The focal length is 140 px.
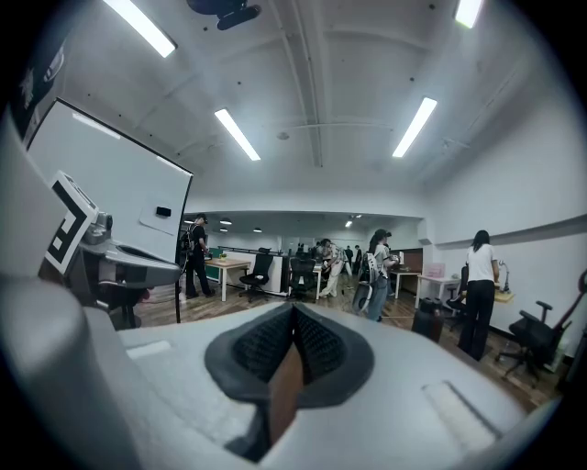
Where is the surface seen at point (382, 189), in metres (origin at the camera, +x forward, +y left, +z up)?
(2.917, -2.067, 1.142)

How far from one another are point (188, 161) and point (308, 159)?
361.3 cm

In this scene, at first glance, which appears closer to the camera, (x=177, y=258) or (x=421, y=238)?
(x=177, y=258)

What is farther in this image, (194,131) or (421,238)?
(421,238)

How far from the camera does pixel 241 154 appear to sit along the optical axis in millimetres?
3117

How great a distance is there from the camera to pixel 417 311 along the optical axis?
0.43 meters

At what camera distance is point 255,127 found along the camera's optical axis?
2292mm

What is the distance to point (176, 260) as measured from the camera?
0.86 m

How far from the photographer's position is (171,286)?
244.1 cm

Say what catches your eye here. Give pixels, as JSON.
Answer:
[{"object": "jug", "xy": [426, 320]}]

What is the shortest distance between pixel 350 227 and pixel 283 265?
3.06m

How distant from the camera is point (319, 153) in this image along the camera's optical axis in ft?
9.19

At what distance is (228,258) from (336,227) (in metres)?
3.73

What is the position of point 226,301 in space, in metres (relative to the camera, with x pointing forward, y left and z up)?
(2.375, 1.369, -1.249)

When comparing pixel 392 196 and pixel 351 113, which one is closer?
pixel 351 113

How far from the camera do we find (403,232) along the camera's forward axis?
3855 millimetres

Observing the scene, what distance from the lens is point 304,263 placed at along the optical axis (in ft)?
8.94

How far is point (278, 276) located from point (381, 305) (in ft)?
7.21
